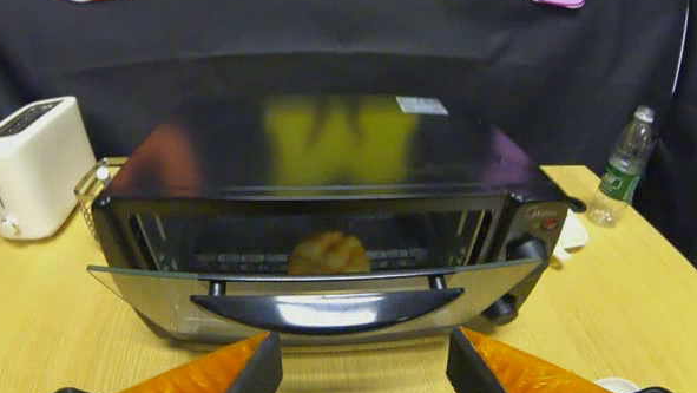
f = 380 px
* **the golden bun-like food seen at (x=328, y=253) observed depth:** 0.304 metres.
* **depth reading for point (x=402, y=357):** 0.303 metres.
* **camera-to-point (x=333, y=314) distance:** 0.185 metres.
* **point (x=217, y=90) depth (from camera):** 0.613 metres.
